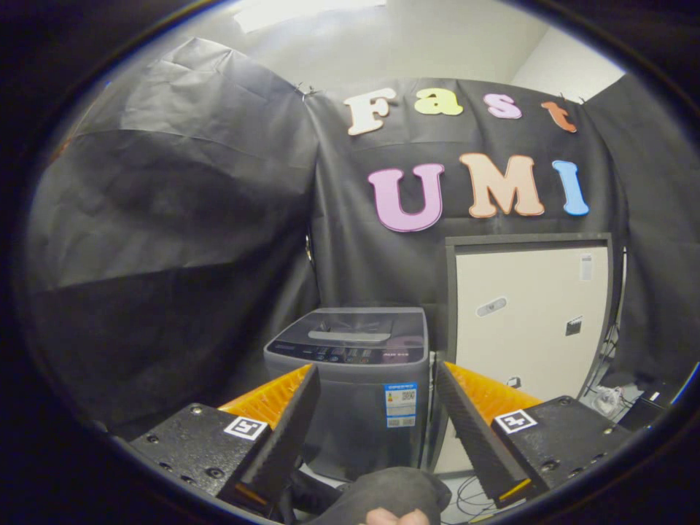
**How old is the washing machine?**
I can't tell its age from the photo.

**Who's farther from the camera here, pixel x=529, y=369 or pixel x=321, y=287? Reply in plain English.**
Between pixel x=529, y=369 and pixel x=321, y=287, the greater distance from the camera belongs to pixel x=321, y=287.

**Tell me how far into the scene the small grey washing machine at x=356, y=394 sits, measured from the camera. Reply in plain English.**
The camera depth at the small grey washing machine at x=356, y=394 is 39.1 centimetres.

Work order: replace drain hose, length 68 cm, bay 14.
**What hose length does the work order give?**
The work order gives a hose length of 68 cm.

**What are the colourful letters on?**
The black sheet at the back.

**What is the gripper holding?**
Nothing; its jaws are open.

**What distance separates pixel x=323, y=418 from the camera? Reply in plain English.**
The camera is separated from pixel x=323, y=418 by 41.7 centimetres.

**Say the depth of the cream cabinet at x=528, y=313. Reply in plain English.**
The distance between the camera and the cream cabinet at x=528, y=313 comes out to 30.9 centimetres.

